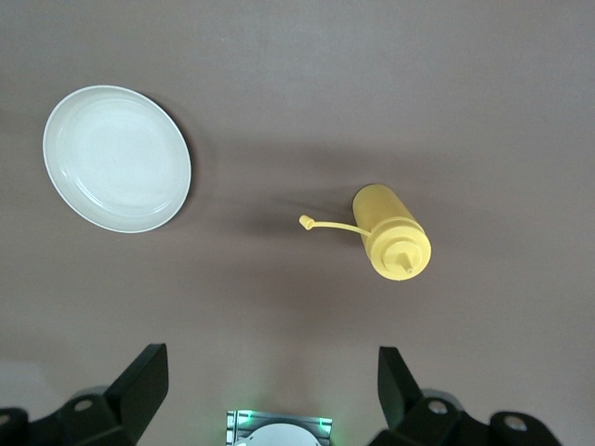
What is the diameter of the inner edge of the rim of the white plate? 18.9 centimeters
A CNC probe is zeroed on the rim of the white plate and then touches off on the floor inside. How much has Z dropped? 1.7 centimeters
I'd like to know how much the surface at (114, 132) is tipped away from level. 1°
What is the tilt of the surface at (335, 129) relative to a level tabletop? 0°
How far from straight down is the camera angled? 21°
